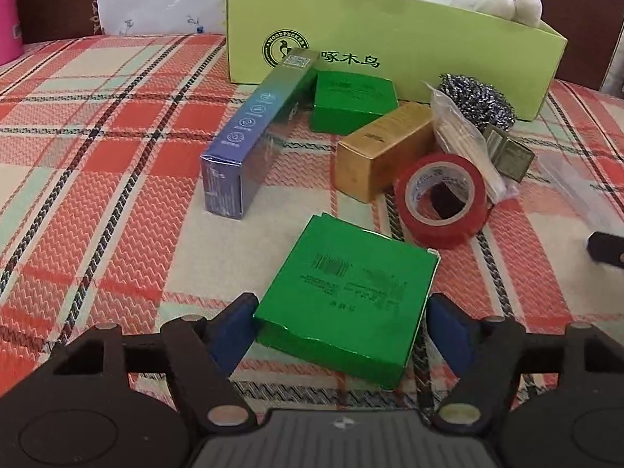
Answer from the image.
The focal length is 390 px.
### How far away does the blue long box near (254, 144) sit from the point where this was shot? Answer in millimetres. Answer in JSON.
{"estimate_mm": 188}

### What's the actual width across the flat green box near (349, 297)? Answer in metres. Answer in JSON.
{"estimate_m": 0.057}

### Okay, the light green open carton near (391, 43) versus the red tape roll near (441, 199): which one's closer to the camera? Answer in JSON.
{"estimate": "red tape roll"}

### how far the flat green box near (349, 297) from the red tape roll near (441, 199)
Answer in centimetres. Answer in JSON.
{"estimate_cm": 10.2}

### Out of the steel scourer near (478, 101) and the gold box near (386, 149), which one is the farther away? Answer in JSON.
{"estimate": "steel scourer"}

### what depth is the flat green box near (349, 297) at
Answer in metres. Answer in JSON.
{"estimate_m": 0.144}

